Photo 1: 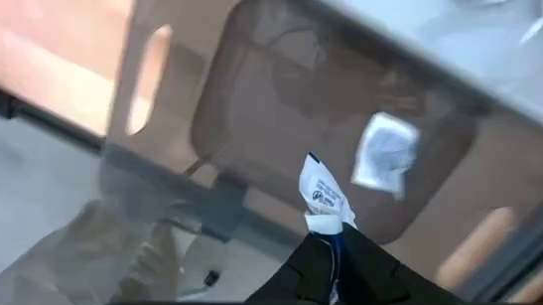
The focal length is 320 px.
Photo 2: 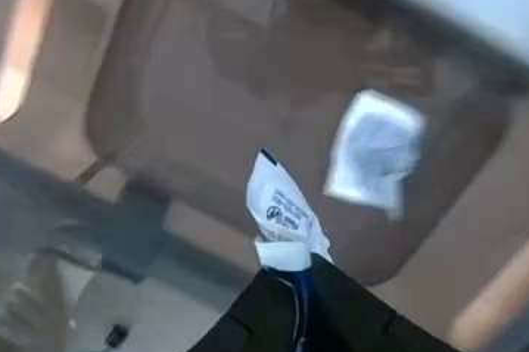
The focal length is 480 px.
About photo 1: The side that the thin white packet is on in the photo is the right.
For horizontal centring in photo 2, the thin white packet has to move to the left.
